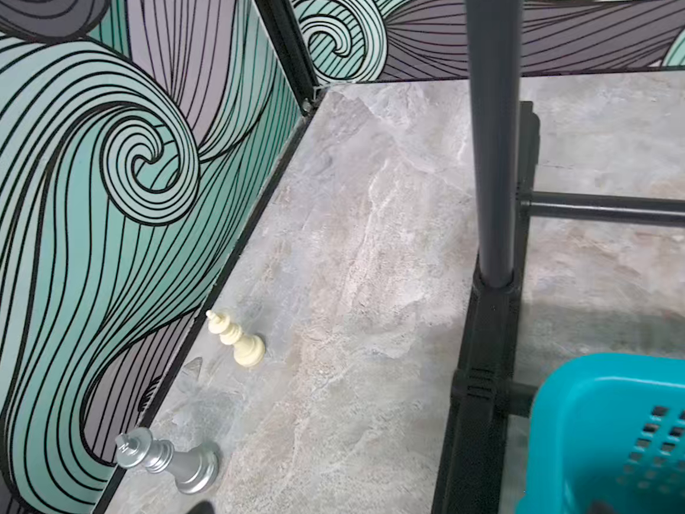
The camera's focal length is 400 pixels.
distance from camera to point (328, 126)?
About 51.3 centimeters.
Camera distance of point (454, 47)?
About 50.1 centimeters.
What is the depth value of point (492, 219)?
About 22.0 centimeters.
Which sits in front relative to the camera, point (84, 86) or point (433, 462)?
Point (433, 462).
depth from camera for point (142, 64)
About 39.6 centimeters.
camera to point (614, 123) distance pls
About 37.0 centimeters.
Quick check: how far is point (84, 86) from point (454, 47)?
About 39.1 centimeters.
